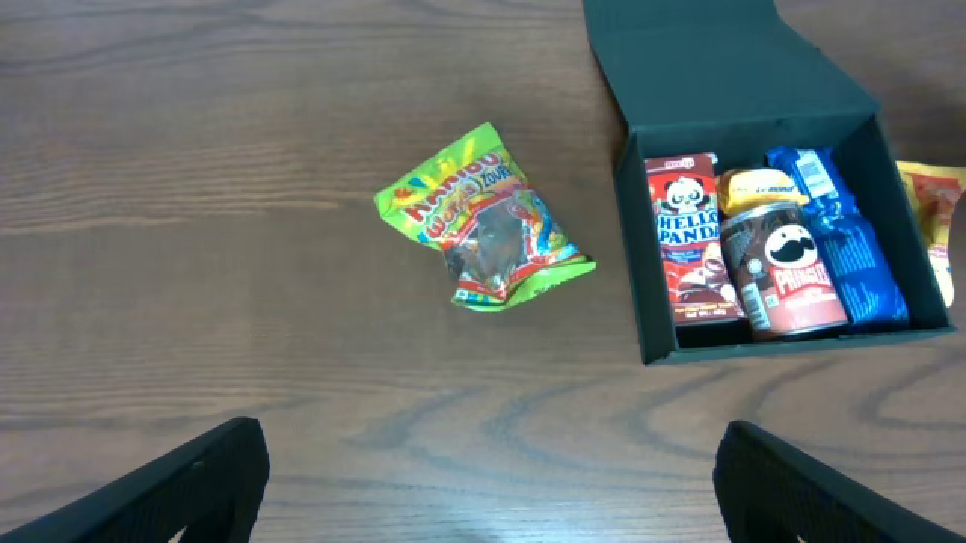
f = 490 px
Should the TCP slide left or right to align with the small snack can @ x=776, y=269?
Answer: Right.
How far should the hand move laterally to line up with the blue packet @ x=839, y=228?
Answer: 28.5 centimeters right.
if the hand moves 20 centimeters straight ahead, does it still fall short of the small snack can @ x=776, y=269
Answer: Yes.
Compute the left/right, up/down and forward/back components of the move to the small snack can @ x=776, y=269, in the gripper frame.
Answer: 22.0 centimeters right / 8.8 centimeters down / 26.1 centimeters forward.
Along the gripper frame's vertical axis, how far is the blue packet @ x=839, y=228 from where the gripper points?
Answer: 6.9 centimeters down.
